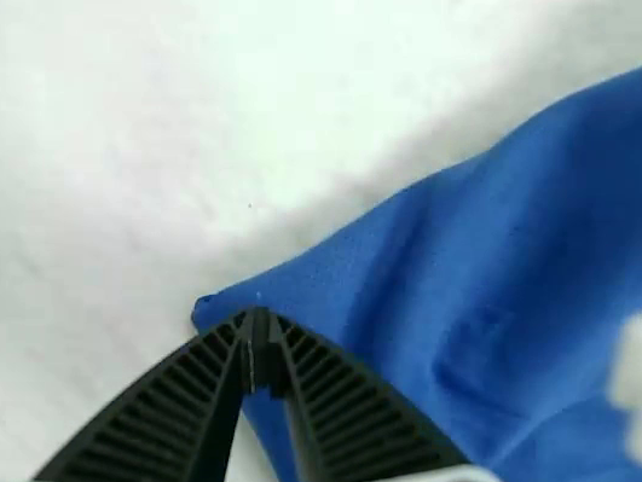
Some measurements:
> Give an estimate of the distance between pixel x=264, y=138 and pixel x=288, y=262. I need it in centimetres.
3.3 cm.
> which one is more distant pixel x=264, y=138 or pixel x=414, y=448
Pixel x=264, y=138.
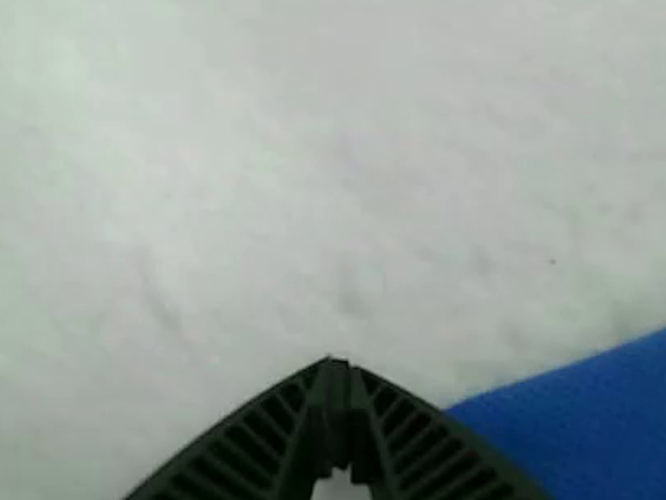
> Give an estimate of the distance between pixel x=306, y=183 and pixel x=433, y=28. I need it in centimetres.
3.1 cm.
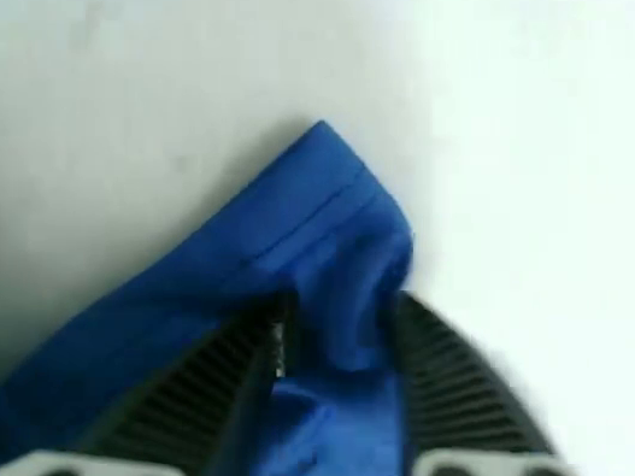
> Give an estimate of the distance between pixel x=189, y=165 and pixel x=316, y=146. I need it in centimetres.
2.6 cm.
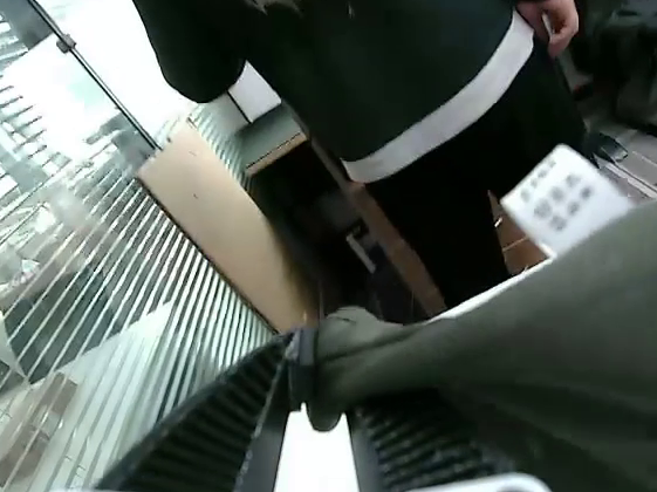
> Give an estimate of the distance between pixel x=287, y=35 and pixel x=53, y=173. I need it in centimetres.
62.5 cm.
